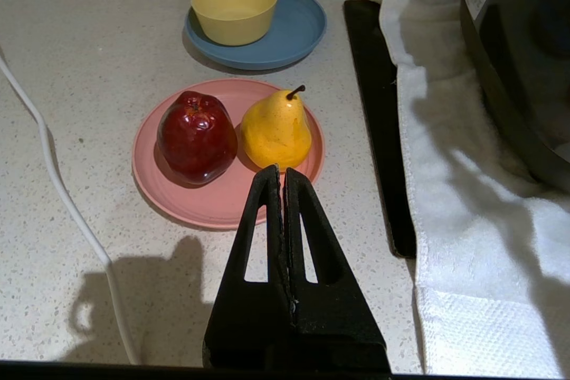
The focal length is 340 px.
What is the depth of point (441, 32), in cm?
46.6
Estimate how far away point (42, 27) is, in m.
0.511
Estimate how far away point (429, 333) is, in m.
0.260
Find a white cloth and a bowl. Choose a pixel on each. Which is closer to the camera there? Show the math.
White cloth: at (497, 223), depth ≈ 30.3 cm
Bowl: at (236, 24), depth ≈ 43.4 cm
Depths: 30.3 < 43.4
Answer: white cloth
